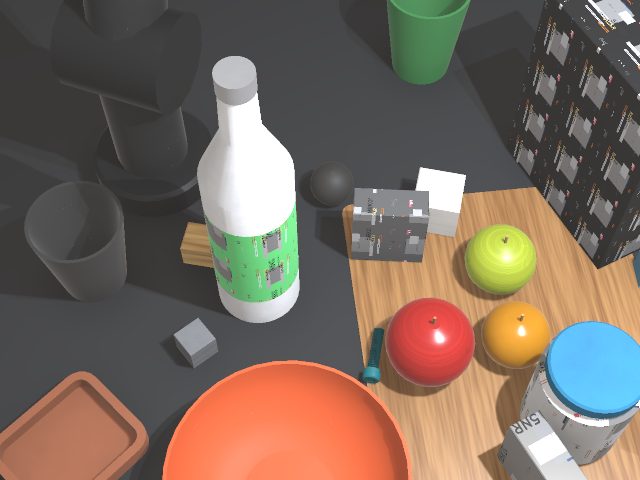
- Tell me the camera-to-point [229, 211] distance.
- About 75.1 cm.
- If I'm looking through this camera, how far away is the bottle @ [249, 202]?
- About 74.4 cm.
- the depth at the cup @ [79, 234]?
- About 92.5 cm.
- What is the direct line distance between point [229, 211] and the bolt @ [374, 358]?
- About 21.2 cm.
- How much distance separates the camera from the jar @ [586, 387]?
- About 74.7 cm.
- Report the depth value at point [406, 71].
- About 104.3 cm.
